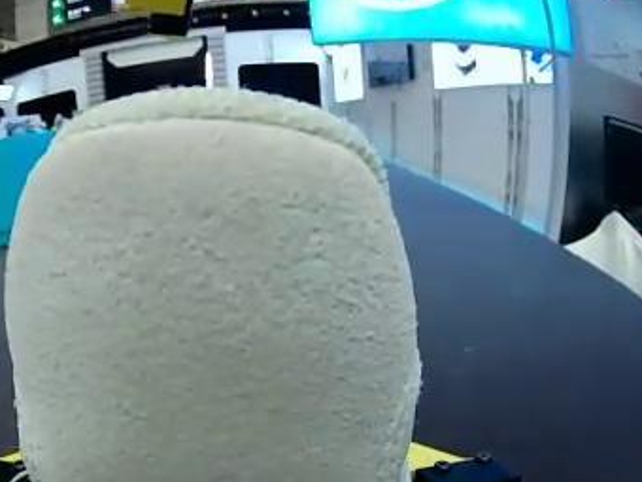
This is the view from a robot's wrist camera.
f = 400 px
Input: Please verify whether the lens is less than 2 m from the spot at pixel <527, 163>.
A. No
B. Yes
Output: A
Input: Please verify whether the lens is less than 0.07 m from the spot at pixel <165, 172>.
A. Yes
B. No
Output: A
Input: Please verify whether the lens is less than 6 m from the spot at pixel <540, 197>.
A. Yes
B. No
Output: A
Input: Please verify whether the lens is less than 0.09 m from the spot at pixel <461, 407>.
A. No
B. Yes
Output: A
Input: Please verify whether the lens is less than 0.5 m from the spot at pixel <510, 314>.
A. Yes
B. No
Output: A
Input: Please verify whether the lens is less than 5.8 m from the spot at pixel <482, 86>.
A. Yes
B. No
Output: A
